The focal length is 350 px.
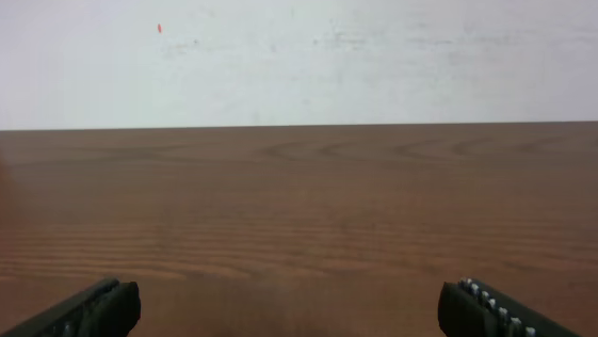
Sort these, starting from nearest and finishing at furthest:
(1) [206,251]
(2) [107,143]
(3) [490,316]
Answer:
1. (3) [490,316]
2. (1) [206,251]
3. (2) [107,143]

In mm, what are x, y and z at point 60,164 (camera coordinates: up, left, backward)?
(6, 356, -503)

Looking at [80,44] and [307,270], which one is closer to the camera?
[307,270]

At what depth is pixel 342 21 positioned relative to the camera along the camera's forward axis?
0.55 meters

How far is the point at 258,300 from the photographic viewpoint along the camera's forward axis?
11.65 inches

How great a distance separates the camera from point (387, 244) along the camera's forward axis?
1.170ft

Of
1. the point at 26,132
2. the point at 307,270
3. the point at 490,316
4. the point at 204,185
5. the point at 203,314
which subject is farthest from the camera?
the point at 26,132

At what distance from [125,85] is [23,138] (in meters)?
0.20

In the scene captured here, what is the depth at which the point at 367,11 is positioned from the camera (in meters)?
0.54

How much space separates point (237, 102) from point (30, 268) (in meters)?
0.38

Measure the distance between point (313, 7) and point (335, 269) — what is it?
0.40 metres

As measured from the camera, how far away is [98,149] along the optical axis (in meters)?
0.55

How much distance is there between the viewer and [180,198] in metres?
0.43

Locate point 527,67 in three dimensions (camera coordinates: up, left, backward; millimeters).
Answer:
(170, -384, -591)

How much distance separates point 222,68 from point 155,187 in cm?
23.4

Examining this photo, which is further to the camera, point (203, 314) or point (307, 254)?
point (307, 254)

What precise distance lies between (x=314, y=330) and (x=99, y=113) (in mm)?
543

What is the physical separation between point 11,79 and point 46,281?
440 millimetres

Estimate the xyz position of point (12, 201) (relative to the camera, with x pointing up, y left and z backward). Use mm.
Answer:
(-41, 361, -422)

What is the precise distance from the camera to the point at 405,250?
0.35 metres

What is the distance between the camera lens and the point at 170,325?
0.27m

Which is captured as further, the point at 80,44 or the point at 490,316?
the point at 80,44

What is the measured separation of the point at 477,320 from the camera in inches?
3.20
